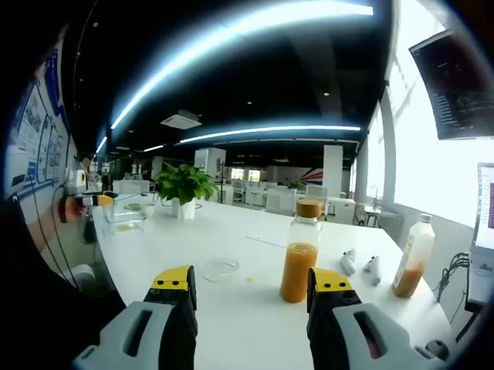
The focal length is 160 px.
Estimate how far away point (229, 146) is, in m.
5.391
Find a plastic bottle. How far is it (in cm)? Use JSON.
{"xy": [306, 227], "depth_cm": 28.9}
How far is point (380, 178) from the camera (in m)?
2.351
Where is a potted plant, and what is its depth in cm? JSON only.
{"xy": [184, 184], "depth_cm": 80.4}
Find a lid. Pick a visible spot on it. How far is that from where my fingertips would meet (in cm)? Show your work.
Where the fingertips would meet: pixel (268, 257), depth ≈ 12.8 cm
Lid: pixel (309, 208), depth ≈ 28.8 cm
Ahead = object depth - fingertip depth = 28.8 - 12.8 = 16.0 cm
Right of the fingertips ≈ 8.9 cm
Down from the fingertips ≈ -2.2 cm
Distance = sqrt(ahead^2 + right^2 + down^2) = sqrt(16.0^2 + 8.9^2 + (-2.2)^2) = 18.4 cm
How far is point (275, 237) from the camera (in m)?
0.736
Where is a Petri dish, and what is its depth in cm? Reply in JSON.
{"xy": [217, 270], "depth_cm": 41.3}
